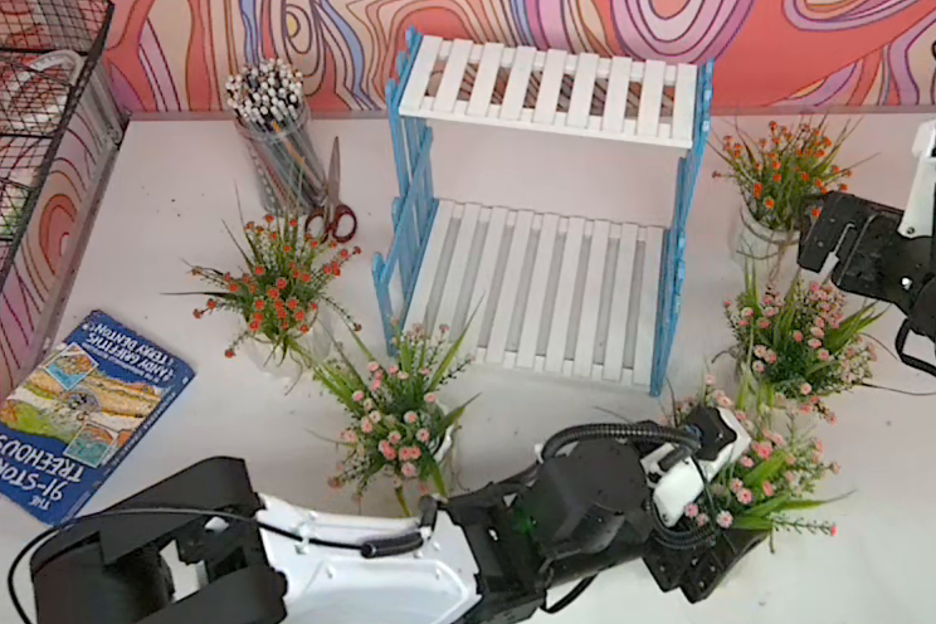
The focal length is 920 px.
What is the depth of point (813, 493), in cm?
71.4
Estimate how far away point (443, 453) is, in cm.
85.0
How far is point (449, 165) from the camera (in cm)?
120.4
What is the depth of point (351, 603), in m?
0.512
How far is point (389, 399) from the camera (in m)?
0.832
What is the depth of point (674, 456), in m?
0.760
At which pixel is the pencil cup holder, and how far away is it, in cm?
(264, 97), 98.6 cm
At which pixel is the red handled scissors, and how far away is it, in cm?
(336, 222), 111.4 cm
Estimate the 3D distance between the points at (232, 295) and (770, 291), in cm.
52.0
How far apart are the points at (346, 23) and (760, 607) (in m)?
0.805
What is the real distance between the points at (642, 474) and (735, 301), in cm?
29.2
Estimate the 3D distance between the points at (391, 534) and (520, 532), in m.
0.122
